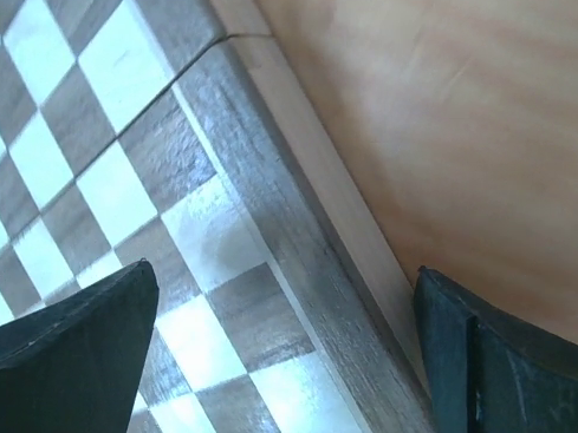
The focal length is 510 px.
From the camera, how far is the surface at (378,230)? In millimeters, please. 147 millimeters
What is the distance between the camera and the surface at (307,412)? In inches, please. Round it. 6 inches
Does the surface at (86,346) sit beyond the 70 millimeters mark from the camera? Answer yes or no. yes
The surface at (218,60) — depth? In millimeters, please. 136 millimeters
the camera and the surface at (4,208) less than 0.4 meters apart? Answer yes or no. yes
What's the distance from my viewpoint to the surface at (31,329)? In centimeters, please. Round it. 10 centimeters
